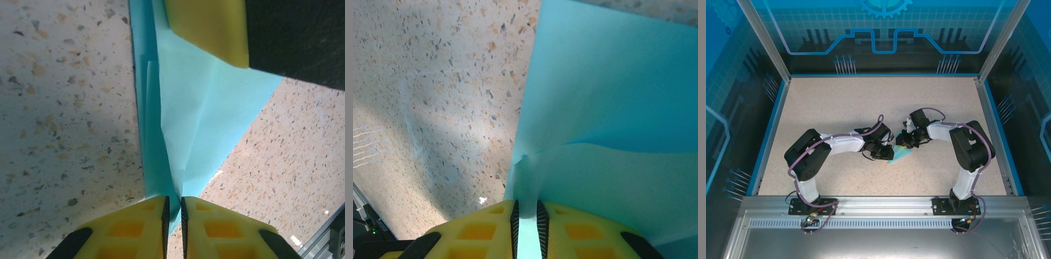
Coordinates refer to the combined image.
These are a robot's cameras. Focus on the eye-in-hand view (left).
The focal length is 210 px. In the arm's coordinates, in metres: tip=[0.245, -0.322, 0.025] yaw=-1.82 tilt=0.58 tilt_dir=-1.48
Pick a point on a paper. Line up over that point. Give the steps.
Paper: at (210, 119)
Going straight down, the gripper lands at: (170, 201)
Offset right in the image ≈ 0.026 m
Offset up in the image ≈ 0.035 m
Image right, in the arm's axes = (cos(yaw), sin(yaw)) = (cos(-1.82), sin(-1.82)) = (-0.247, -0.969)
Image up, in the arm's axes = (-sin(yaw), cos(yaw)) = (0.969, -0.247)
Move = offset right × image right + offset up × image up = 0.026 × (-0.247, -0.969) + 0.035 × (0.969, -0.247) = (0.027, -0.034) m
Goal = tip + move = (0.245, -0.322) + (0.027, -0.034) = (0.272, -0.356) m
Length of the move = √(0.027² + (-0.034)²) = 0.043 m
Already lined up (within 0.02 m)? 0.043 ≥ 0.02, so no
